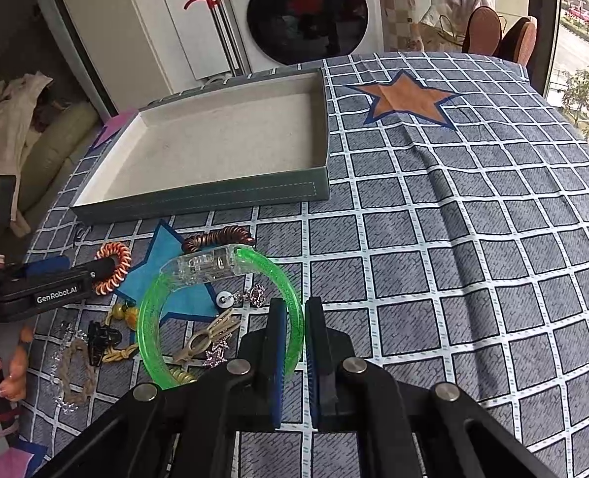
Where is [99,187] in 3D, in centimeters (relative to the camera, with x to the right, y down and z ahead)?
(-25.0, -6.5, 32.6)

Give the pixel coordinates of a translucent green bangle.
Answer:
(222, 314)

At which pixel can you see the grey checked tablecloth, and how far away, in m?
[449,240], 0.206 m

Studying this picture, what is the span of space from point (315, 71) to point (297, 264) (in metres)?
0.268

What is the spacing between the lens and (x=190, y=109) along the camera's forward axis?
39.8 centimetres

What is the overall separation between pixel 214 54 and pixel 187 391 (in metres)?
1.401

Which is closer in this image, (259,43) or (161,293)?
(161,293)

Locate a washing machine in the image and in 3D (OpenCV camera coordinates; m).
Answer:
(301, 4), at (0.029, -0.926, 0.933)

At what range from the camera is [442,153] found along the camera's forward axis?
26.0cm

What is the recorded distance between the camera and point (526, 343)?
145mm

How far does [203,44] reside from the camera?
3.547ft

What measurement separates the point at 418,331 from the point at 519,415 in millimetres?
91

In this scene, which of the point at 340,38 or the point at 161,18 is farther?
the point at 340,38

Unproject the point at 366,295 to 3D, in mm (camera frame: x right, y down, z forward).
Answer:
(48, 37, 195)

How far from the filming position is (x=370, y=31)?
1.040 metres

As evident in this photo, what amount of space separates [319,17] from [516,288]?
1233mm

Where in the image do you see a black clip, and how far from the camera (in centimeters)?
[101, 338], 19.3 centimeters

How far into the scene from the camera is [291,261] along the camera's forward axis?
223 mm

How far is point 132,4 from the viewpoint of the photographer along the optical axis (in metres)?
0.659

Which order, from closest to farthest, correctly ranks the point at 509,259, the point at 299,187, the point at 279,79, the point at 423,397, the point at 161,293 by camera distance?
the point at 423,397, the point at 161,293, the point at 509,259, the point at 299,187, the point at 279,79

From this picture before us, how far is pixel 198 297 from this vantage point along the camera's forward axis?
0.219 meters
